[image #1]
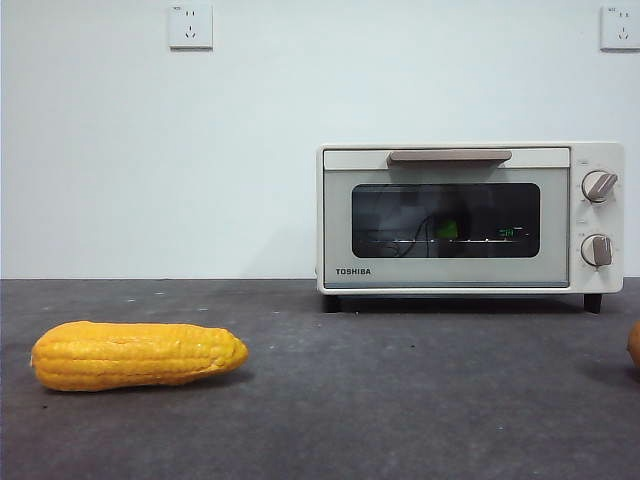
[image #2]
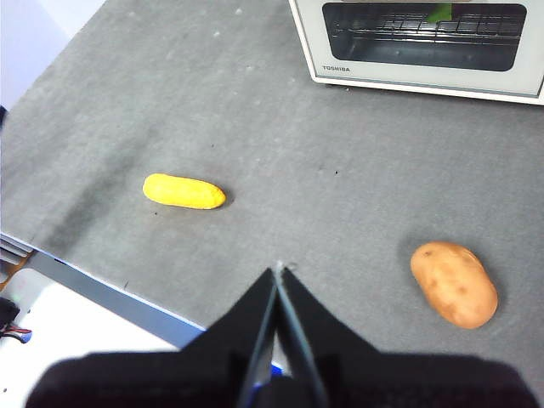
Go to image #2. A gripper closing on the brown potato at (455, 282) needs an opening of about 6.1cm.
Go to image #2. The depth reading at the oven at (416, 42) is 51.9cm.
